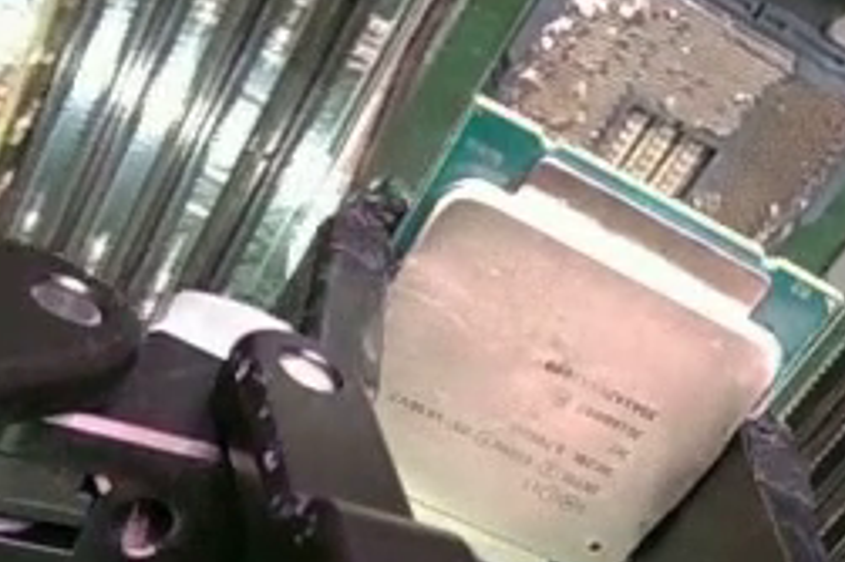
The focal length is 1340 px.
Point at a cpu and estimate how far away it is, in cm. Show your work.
Pixel: (580, 355)
Edge pixels: (386, 303), (698, 476)
Size in pixels = √((698 - 386)² + (476 - 303)²) = 357 px
True size ≈ 4.1 cm
Distance from the camera = focal length · true size / size in pixels = 1340 · 4.1 / 357 = 15.4 cm
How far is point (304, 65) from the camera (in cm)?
17.7
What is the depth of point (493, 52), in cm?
17.7
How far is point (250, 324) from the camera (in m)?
0.129
